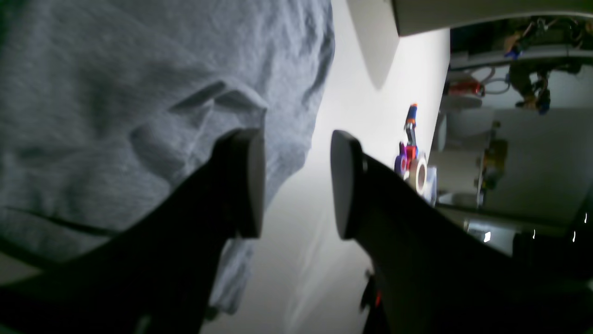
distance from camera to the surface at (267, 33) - 24.1 cm
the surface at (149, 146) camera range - 16.2 cm
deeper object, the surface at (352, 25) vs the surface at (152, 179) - the surface at (352, 25)
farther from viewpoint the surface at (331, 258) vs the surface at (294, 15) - the surface at (331, 258)
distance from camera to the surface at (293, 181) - 30.7 cm
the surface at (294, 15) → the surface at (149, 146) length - 20.8 cm
